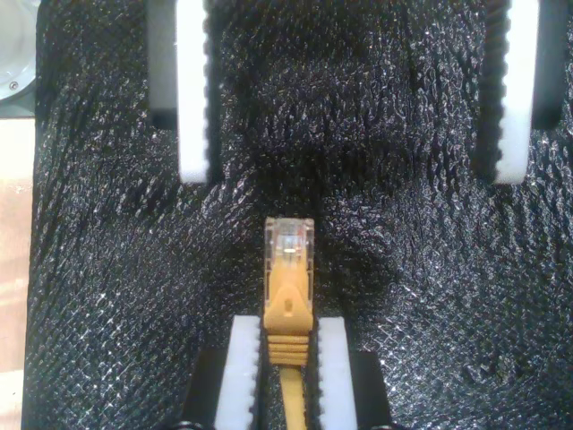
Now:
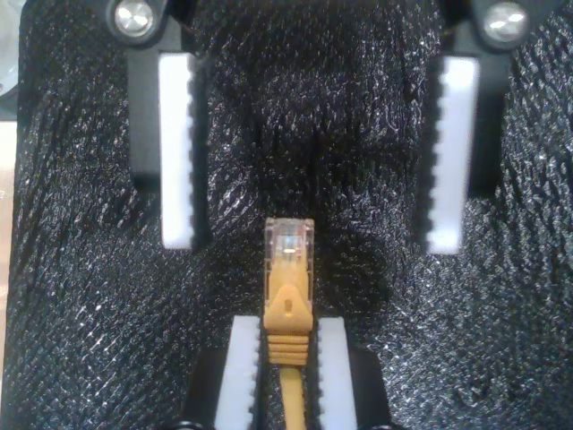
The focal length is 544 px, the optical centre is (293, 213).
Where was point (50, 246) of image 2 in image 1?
[70, 236]
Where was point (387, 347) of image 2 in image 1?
[398, 327]
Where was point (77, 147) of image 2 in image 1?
[95, 139]
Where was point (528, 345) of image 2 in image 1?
[534, 322]
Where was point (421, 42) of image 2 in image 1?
[426, 32]
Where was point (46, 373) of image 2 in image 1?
[67, 359]
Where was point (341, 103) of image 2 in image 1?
[350, 92]
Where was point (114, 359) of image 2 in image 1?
[134, 344]
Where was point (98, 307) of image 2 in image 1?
[117, 294]
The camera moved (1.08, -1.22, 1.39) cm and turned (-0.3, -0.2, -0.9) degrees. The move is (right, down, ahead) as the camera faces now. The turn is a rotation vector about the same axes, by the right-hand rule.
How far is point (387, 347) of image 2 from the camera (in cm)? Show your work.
In image 1: (398, 327)
Lens distortion: small
Corrected for the turn = (398, 327) rotated by (0.3, 0.2, 0.9) degrees = (398, 326)
Parallax in y = 326 - 347 = -21 px
Pixels from centre = 326 - 213 = 113 px
Depth = (focal length * move down - pixels from centre * move ahead) / parallax = (544 * (-1.22) - 113 * 1.39) / (-21) = (-663.68 - 157.07) / (-21) = -820.75 / (-21) = 39.1 cm
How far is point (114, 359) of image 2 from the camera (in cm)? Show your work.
In image 1: (134, 344)
Lens distortion: small
Corrected for the turn = (134, 344) rotated by (0.3, 0.2, 0.9) degrees = (134, 338)
Parallax in y = 338 - 359 = -21 px
Pixels from centre = 338 - 213 = 125 px
Depth = (focal length * move down - pixels from centre * move ahead) / parallax = (544 * (-1.22) - 125 * 1.39) / (-21) = (-663.68 - 173.75) / (-21) = -837.43 / (-21) = 39.9 cm
